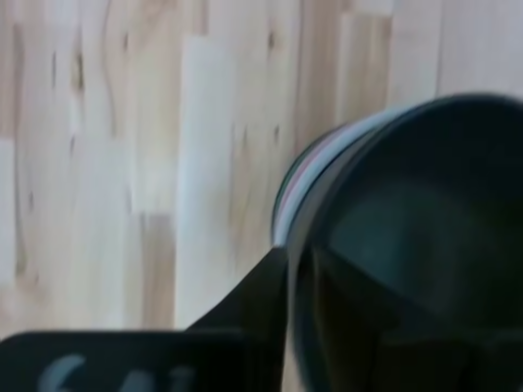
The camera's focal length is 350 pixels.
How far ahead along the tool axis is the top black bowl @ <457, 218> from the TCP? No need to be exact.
7 centimeters
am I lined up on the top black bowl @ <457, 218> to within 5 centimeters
nope
